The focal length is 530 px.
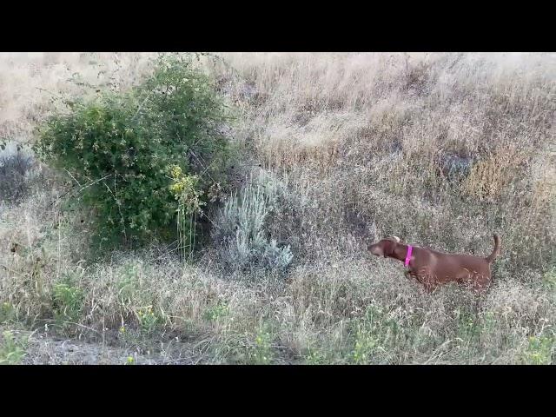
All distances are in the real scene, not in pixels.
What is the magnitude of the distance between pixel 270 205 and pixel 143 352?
2.18 meters

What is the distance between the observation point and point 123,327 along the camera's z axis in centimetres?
423

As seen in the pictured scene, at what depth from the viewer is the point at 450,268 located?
457 centimetres

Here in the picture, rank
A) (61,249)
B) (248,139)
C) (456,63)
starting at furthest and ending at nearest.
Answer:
(456,63) → (248,139) → (61,249)

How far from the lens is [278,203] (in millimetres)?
5777

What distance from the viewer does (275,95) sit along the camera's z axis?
7801mm

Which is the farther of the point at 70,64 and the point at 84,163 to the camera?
the point at 70,64

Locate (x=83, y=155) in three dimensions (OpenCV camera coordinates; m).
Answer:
(-1.77, -0.48, 4.83)

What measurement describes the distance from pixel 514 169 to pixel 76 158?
15.5ft

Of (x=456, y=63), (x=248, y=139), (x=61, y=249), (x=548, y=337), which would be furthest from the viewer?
(x=456, y=63)

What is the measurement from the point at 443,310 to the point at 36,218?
4.09m

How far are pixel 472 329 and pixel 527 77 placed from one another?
186 inches

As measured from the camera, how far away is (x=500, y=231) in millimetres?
5453

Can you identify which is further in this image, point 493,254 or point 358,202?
point 358,202

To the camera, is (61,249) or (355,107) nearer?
(61,249)

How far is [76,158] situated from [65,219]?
0.69 metres

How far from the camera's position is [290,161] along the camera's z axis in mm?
6441

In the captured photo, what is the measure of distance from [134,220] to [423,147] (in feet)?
11.8

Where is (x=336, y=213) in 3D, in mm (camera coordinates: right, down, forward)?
(632, 52, 5719)

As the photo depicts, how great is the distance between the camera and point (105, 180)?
16.3 feet

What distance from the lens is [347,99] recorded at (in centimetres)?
772

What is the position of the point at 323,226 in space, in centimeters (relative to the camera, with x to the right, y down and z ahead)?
(48, 19, 555)

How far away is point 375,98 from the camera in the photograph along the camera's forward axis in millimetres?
7625
